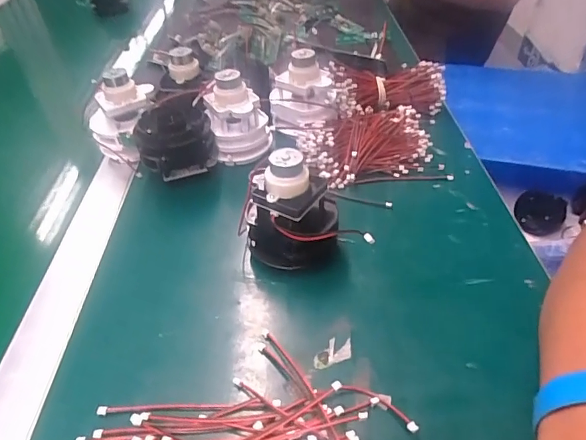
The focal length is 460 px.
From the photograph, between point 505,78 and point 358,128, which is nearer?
point 358,128

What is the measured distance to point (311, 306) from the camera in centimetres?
32.3

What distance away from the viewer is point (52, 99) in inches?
49.11

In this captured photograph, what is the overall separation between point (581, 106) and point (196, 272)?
0.824 meters

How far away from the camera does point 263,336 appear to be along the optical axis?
0.304m

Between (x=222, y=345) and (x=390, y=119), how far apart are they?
27.9 cm

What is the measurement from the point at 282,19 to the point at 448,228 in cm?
52.4

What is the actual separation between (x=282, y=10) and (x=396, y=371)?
0.659 m

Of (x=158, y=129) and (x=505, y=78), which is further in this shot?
(x=505, y=78)

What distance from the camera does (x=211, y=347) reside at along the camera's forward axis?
0.305m

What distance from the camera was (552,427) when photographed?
203mm

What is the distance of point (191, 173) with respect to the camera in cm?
43.6

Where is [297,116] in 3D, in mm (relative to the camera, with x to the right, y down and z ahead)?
(5, -105, 463)

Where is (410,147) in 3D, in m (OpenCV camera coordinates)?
(0.114, -0.071, 0.441)

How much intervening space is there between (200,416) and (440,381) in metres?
0.145

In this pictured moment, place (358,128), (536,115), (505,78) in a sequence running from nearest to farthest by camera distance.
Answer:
(358,128), (536,115), (505,78)

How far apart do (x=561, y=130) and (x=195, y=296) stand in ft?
2.400

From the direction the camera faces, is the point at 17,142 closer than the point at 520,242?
No

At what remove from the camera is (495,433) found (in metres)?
0.254

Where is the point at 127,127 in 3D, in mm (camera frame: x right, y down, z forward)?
(-164, -91, 451)

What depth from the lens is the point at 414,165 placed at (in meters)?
0.436

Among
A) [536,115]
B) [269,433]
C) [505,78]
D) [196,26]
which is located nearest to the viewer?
[269,433]

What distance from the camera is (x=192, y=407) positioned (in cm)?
27.1
